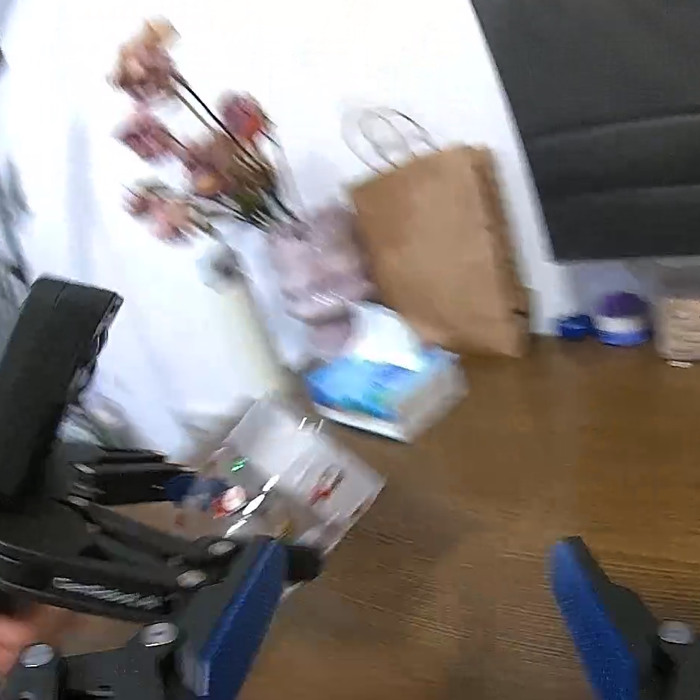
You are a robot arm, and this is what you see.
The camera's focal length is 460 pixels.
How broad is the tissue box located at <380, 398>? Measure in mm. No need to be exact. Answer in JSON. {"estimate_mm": 77}
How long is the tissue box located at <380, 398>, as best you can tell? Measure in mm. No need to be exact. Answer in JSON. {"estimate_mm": 173}
